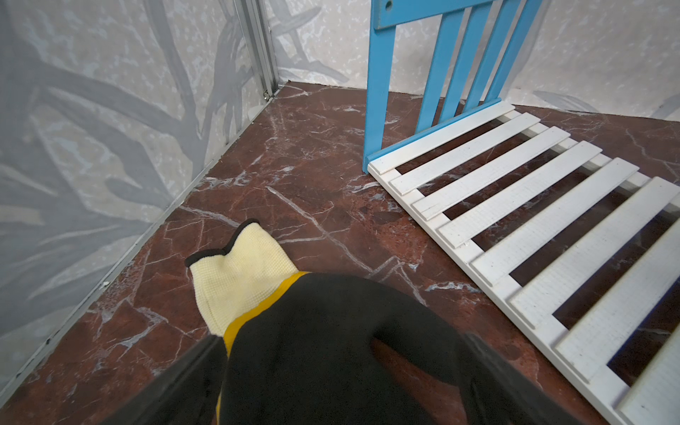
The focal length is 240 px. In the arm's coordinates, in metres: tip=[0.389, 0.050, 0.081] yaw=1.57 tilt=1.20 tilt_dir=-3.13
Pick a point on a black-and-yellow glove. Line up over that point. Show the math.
Black-and-yellow glove: pixel (312, 305)
Spot straight below the gripper: (341, 369)
Error right in the image ≈ -0.019 m
Error up in the image ≈ 0.036 m
Image right, in the arm's axes = (cos(yaw), sin(yaw)) = (cos(1.57), sin(1.57)) = (0.001, 1.000)
Image up, in the arm's axes = (-sin(yaw), cos(yaw)) = (-1.000, 0.001)
Move = error right × image right + error up × image up = -0.019 × (0.001, 1.000) + 0.036 × (-1.000, 0.001) = (-0.036, -0.019) m
Target = tip + move = (0.389, 0.050) + (-0.036, -0.019) = (0.353, 0.031) m
Length of the move = √((-0.036)² + (-0.019)²) = 0.041 m
Lined up already (within 0.02 m)? 0.041 ≥ 0.02, so no
